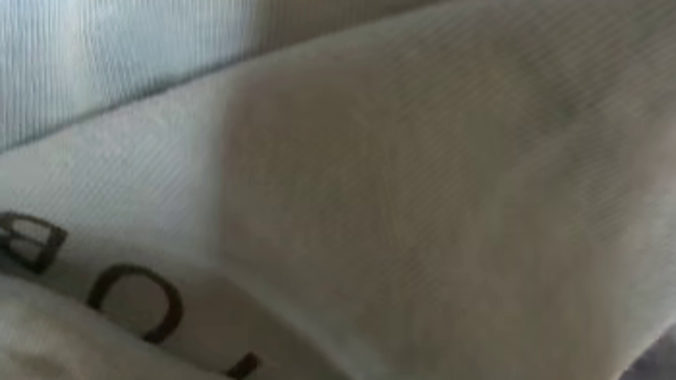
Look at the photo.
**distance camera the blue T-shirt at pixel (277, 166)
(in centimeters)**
8.6cm.

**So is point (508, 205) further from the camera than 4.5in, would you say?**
No.

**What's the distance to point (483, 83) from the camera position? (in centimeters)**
8.5cm.

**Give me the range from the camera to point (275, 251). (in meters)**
0.087m.

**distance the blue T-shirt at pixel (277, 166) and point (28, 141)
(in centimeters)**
4.0cm.

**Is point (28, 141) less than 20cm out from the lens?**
Yes.

